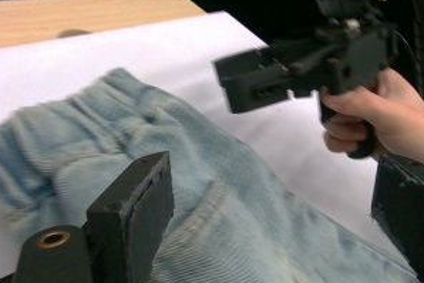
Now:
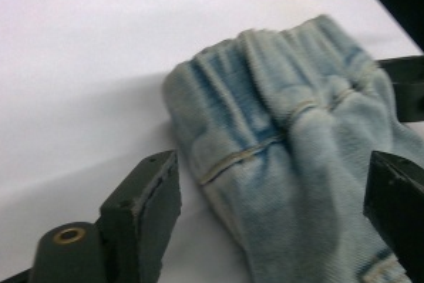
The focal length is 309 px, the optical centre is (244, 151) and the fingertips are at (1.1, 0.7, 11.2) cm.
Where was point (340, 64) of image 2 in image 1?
[131, 106]
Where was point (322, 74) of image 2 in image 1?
[110, 121]
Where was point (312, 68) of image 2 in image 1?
[98, 120]
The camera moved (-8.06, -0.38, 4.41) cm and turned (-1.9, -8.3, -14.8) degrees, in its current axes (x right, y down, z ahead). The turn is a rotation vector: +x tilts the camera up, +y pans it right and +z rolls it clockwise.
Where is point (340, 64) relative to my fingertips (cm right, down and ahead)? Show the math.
In image 1: (131, 106)
Lens distortion: small
Without the rotation = (131, 106) rotated by (1.9, 8.3, 14.8) degrees = (194, 77)
Disparity in x = 194 - 340 = -146 px
Pixels from centre = 194 - 244 = -50 px
Depth = (focal length × move right - pixels from centre × move ahead) / disparity = (309 × (-8.06) - (-50) × 4.41) / (-146) = (-2490.54 - (-220.5)) / (-146) = -2270.04 / (-146) = 15.5 cm
Right of the camera = (x - centre x) × depth / focal length = (340 - 244) × 15.5 / 309 = 4.8 cm
Down from the camera = (y - centre y) × depth / focal length = (64 - 151) × 15.5 / 309 = -4.4 cm
From the fingertips = (right, down, depth) - fingertips = (4.8, -4.4, 15.5) - (1.1, 0.7, 11.2) = (3.7, -5.1, 4.3) cm
Between the fingers? no
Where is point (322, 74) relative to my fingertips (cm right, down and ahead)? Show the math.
In image 1: (110, 121)
Lens distortion: small
Without the rotation = (110, 121) rotated by (1.9, 8.3, 14.8) degrees = (172, 86)
Disparity in x = 172 - 322 = -150 px
Pixels from centre = 172 - 244 = -72 px
Depth = (focal length × move right - pixels from centre × move ahead) / disparity = (309 × (-8.06) - (-72) × 4.41) / (-150) = (-2490.54 - (-317.52)) / (-150) = -2173.02 / (-150) = 14.5 cm
Right of the camera = (x - centre x) × depth / focal length = (322 - 244) × 14.5 / 309 = 3.7 cm
Down from the camera = (y - centre y) × depth / focal length = (74 - 151) × 14.5 / 309 = -3.6 cm
From the fingertips = (right, down, depth) - fingertips = (3.7, -3.6, 14.5) - (1.1, 0.7, 11.2) = (2.6, -4.3, 3.3) cm
Between the fingers? no
